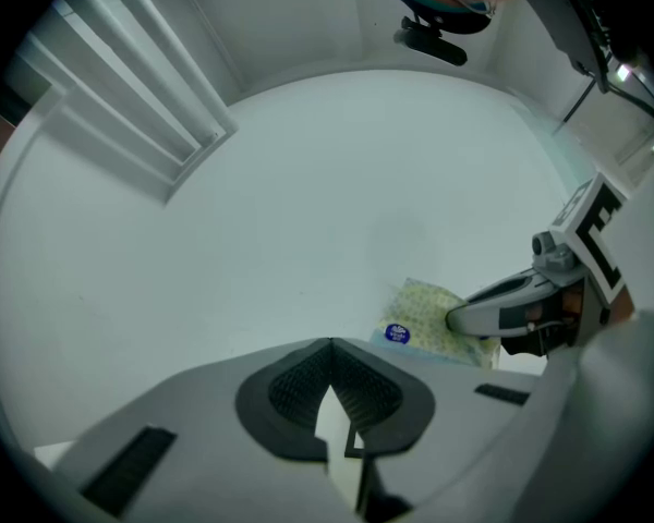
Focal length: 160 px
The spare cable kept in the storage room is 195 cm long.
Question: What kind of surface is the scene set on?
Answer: The scene is set on a plain, smooth white surface.

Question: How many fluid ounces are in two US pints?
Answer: There are 32 US fluid ounces in two US pints.

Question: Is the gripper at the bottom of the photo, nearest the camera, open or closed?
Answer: It looks closed, or nearly so.

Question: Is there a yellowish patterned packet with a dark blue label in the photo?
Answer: Yes, a yellowish patterned packet with a dark blue oval label is in view.

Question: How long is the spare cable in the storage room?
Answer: The spare cable is 195 cm long.

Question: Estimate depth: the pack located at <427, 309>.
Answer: 5.8 inches.

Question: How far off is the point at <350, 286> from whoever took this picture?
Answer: 17.5 inches.

